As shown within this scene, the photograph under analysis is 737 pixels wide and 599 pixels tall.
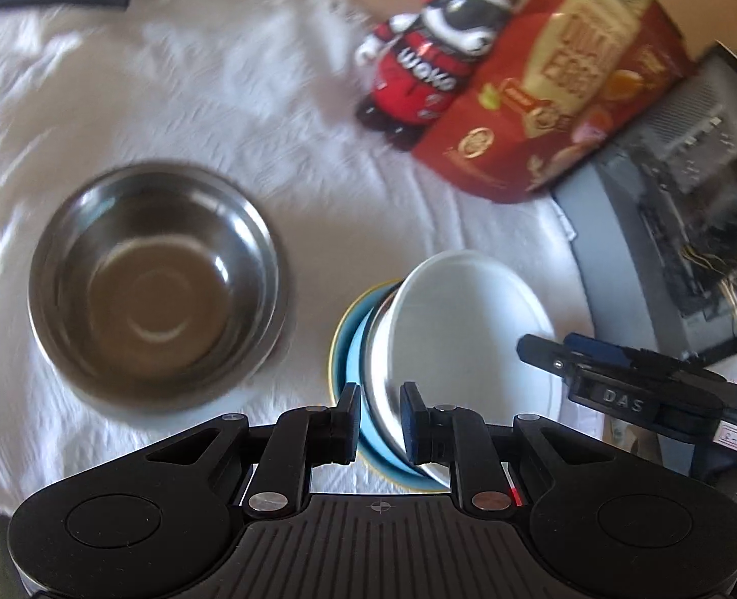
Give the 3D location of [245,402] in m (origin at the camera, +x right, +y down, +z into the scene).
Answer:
(-0.086, 0.071, 0.248)

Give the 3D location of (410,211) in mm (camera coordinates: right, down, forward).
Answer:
(45, -94, 402)

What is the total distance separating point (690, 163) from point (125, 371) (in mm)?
606

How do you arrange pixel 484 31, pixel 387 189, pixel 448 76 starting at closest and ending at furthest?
pixel 484 31, pixel 448 76, pixel 387 189

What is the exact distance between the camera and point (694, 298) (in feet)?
1.242

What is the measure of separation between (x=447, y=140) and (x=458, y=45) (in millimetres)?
127

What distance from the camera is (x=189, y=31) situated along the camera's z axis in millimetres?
307

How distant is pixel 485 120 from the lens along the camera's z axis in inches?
14.69

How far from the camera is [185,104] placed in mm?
318

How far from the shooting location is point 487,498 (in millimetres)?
60

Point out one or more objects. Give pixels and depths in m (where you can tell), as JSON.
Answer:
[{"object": "cloth", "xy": [226, 92], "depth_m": 0.340}, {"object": "light blue plate", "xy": [351, 341]}, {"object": "panda-shaped bottle", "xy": [429, 77], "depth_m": 0.338}, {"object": "white bowl", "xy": [459, 320]}, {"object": "steel bowl", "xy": [155, 285], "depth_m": 0.245}, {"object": "red quail-egg bag", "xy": [556, 87], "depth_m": 0.309}]

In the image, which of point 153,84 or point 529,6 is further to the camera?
point 153,84

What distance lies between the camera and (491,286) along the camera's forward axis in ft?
0.738

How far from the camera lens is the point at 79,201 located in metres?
0.184

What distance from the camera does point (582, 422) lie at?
1.275ft

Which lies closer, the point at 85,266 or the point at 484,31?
the point at 85,266

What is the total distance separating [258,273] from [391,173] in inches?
8.93

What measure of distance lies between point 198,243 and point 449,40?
29.4 cm
